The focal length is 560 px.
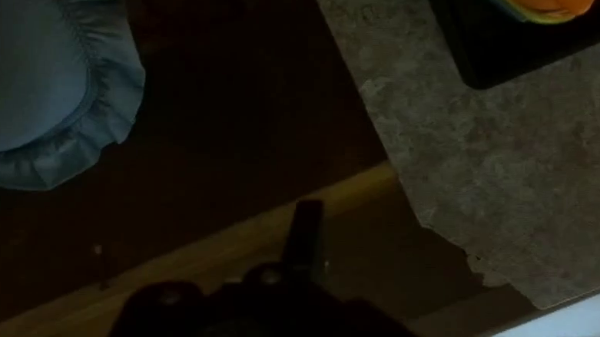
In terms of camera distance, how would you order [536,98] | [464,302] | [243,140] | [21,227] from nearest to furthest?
1. [536,98]
2. [464,302]
3. [243,140]
4. [21,227]

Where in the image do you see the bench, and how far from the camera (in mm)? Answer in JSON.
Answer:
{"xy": [538, 171], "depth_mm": 375}

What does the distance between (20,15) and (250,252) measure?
2.256ft

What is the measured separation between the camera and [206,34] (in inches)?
36.81

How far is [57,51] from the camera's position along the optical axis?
1.526ft

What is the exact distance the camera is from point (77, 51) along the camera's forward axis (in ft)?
1.536

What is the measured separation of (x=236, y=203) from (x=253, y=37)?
1.032ft

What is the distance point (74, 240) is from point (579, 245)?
93.8 centimetres

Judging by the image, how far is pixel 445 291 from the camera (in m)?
0.603

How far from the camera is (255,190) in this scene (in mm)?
1062

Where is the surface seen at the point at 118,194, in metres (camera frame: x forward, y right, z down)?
(1.064, -0.320, 0.045)

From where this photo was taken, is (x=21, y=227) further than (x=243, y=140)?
Yes

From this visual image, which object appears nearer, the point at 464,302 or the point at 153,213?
the point at 464,302

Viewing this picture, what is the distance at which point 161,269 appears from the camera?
1105 millimetres

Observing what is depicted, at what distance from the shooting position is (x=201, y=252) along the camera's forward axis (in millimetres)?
1091

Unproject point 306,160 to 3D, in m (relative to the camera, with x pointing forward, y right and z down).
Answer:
(1.038, 0.014, -0.016)

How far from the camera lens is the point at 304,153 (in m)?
1.031

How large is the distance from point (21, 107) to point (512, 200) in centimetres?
39.0
